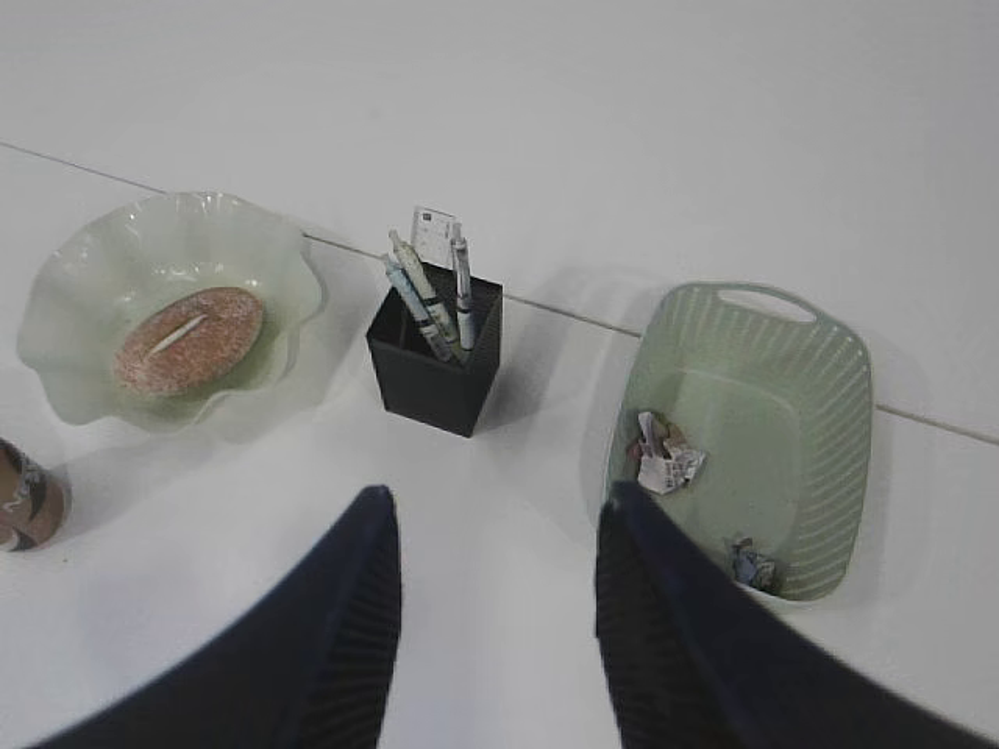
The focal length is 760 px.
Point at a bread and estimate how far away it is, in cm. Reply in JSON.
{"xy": [189, 340], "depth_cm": 55.9}
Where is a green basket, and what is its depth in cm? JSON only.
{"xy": [812, 392], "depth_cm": 56.9}
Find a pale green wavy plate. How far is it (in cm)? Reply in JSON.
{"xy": [95, 266], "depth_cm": 61.8}
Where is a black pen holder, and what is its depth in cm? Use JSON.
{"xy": [434, 362], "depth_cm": 49.6}
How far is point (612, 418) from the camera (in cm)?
59.1
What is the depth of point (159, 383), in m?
0.560
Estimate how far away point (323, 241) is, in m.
0.682
